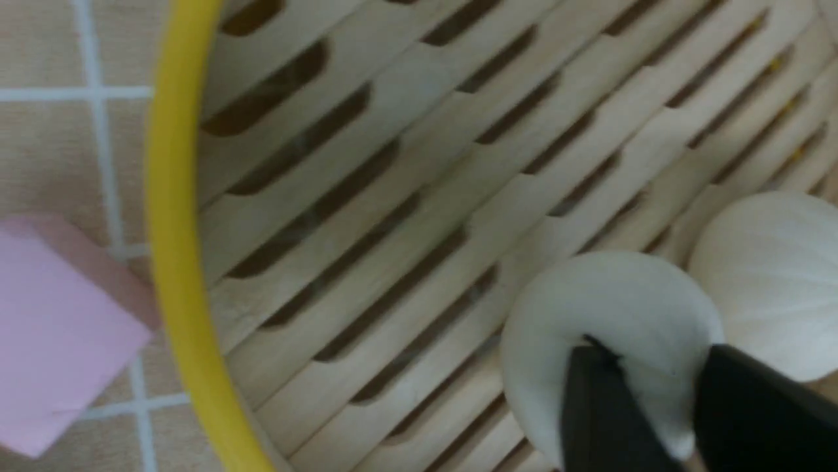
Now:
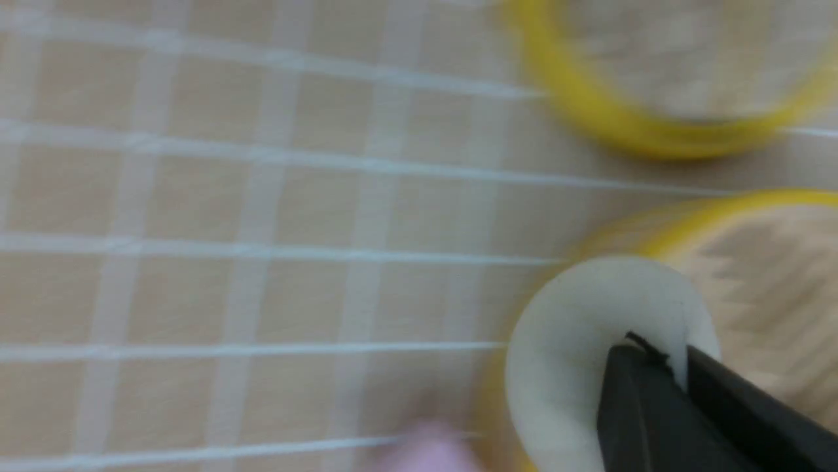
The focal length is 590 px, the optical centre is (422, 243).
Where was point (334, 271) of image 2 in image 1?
out of view
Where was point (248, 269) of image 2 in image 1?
out of view
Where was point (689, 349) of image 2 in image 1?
on the gripper
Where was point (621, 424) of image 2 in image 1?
on the gripper
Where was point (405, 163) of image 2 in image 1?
out of view
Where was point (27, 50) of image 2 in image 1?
out of view
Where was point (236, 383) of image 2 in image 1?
out of view
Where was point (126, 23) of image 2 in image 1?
out of view
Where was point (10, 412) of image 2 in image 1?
out of view
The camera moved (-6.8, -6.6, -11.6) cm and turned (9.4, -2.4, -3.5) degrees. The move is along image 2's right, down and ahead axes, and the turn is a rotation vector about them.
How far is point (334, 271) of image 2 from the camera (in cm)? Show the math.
Same point in image 1: out of view, so can't triangulate
Estimated depth ~ 26.5 cm
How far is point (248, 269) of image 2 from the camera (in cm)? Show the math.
Same point in image 1: out of view, so can't triangulate
Estimated depth ~ 25.4 cm
